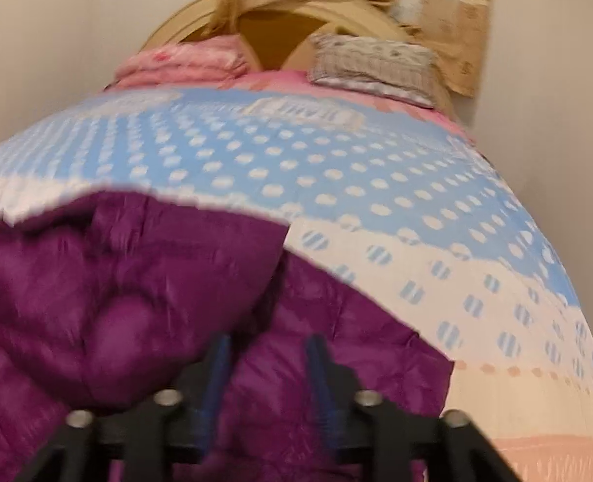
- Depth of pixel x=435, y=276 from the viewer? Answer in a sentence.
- Its depth is about 12.1 inches.
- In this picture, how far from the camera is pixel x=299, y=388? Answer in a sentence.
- It's roughly 6.8 inches from the lens.
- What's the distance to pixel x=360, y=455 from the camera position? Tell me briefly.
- About 2.3 inches from the camera.
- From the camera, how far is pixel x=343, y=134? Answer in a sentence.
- Pixel x=343, y=134 sits about 25.1 inches away.
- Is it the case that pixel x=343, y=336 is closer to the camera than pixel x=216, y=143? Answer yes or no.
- yes
